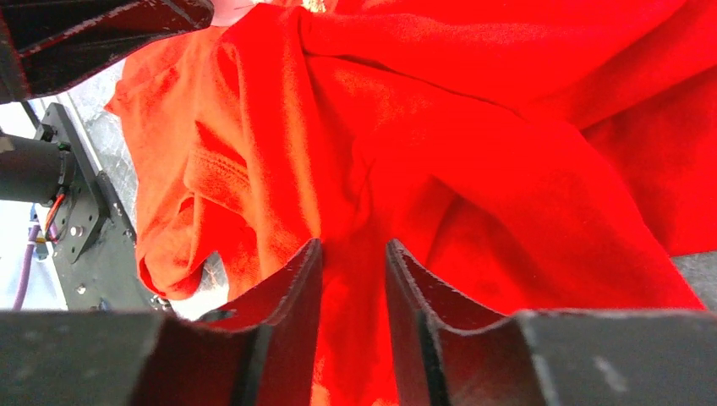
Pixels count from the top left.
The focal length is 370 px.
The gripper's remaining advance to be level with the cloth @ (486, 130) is 29 millimeters.
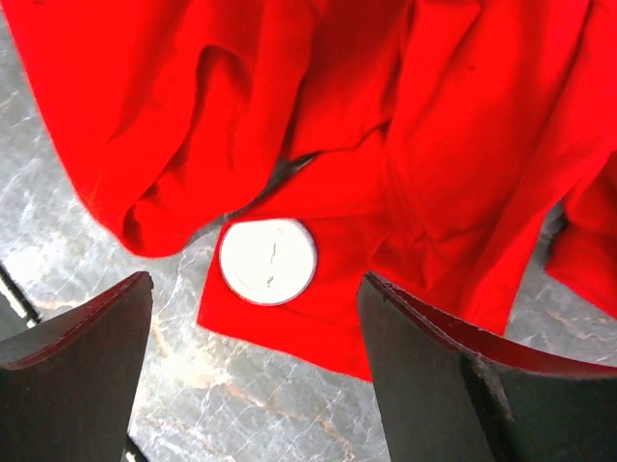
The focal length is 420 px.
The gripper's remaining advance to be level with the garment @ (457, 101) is 48 millimeters.
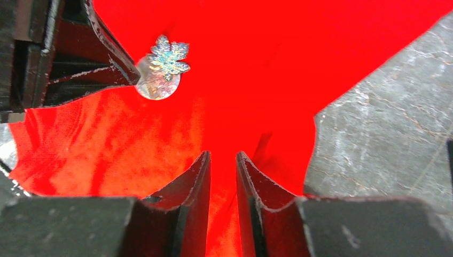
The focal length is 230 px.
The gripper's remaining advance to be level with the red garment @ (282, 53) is 97 millimeters.
